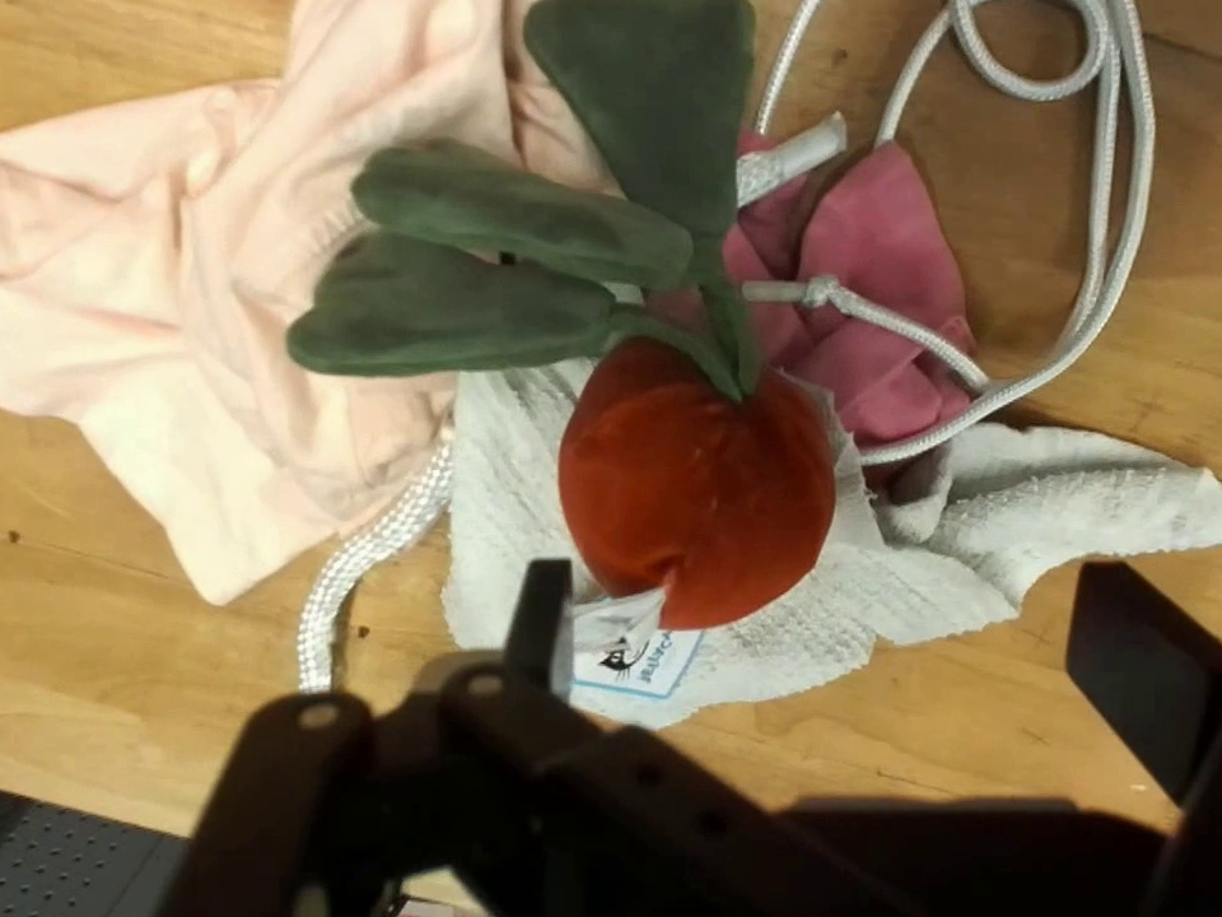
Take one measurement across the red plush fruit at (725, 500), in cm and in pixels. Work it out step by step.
Physical span ≈ 6.7 cm
Edges: (560, 458), (827, 527)
Span in pixels = √((827 − 560)² + (527 − 458)²) = 276 px
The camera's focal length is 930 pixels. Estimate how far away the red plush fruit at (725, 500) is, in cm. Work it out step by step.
Depth = focal length × physical span ÷ span in pixels = 930 × 6.7 ÷ 276 = 22.6 cm
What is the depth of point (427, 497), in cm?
32.7
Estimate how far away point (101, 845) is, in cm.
107.3
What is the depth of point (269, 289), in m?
0.286
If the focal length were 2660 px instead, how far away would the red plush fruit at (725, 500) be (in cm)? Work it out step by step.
Depth = focal length × physical span ÷ span in pixels = 2660 × 6.7 ÷ 276 = 64.6 cm
